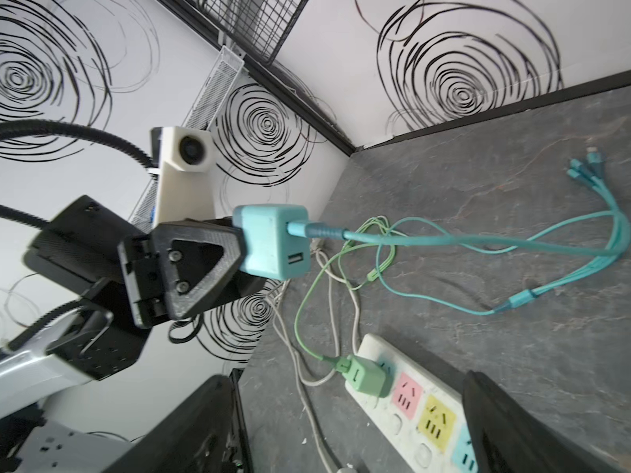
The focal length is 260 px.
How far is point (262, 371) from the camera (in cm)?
65.3
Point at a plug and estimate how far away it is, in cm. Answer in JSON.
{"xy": [361, 371], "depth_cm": 29.8}
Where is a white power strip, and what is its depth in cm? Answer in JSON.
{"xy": [419, 418], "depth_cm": 27.4}
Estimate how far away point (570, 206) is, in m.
0.28
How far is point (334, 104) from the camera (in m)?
0.74
